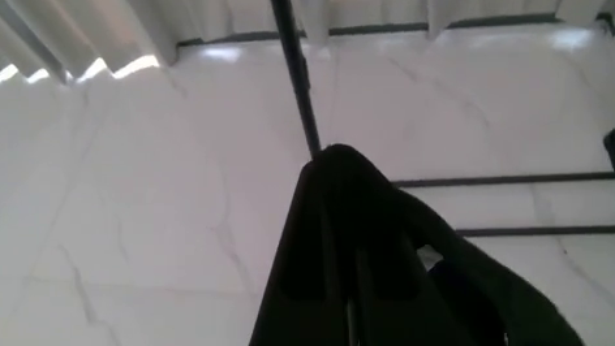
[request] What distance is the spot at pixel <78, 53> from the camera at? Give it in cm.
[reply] 152.9 cm
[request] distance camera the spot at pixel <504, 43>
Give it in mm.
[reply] 1342 mm
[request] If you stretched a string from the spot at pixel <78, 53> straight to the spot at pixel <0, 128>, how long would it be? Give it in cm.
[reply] 38.6 cm
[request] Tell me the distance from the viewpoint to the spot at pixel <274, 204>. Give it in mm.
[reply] 1155 mm
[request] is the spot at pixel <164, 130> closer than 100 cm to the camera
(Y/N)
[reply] N
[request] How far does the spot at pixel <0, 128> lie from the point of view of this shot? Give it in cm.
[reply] 148.5 cm
